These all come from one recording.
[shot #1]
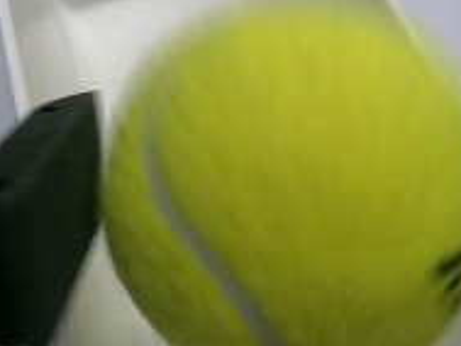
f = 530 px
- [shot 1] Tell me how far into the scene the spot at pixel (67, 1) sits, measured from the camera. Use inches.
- 9.8 in
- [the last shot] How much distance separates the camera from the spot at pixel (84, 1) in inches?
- 9.9 in
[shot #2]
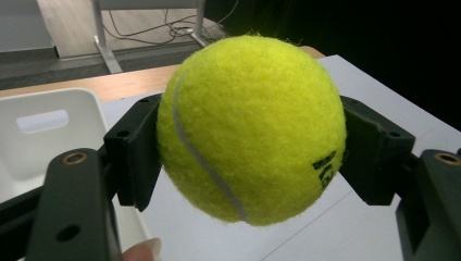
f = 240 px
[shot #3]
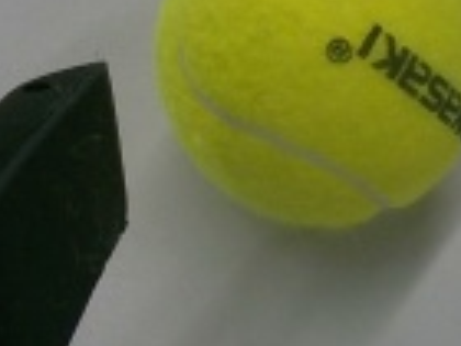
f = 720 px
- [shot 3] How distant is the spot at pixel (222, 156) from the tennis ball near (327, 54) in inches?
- 1.1 in
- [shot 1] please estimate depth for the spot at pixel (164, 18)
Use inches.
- 9.9 in
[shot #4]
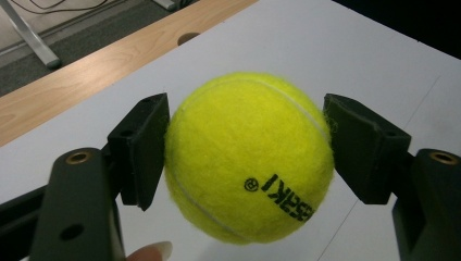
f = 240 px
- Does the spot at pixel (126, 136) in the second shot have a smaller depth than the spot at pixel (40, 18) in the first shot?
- yes
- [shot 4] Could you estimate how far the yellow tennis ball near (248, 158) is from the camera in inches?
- 2.6 in
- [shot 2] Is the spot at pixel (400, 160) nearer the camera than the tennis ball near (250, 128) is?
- no
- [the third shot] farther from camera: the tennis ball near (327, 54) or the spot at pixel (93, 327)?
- the spot at pixel (93, 327)
